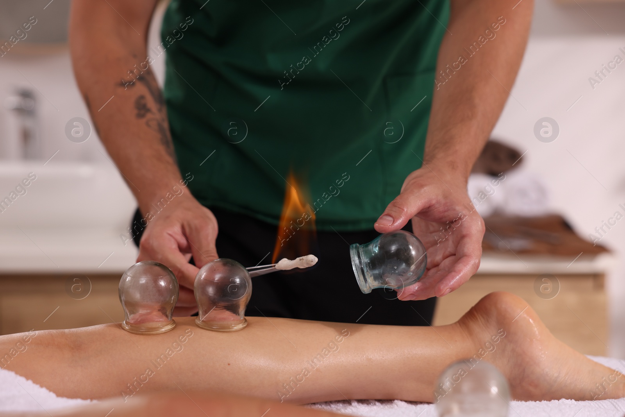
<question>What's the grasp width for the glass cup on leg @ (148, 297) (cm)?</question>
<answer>~5.3 cm.</answer>
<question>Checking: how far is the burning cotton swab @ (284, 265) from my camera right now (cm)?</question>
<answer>~68.4 cm.</answer>
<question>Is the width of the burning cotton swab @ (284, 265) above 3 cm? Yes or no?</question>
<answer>No.</answer>
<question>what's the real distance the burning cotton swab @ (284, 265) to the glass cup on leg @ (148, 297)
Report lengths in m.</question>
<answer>~0.127 m.</answer>
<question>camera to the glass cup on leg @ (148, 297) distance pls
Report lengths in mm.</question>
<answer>~658 mm.</answer>
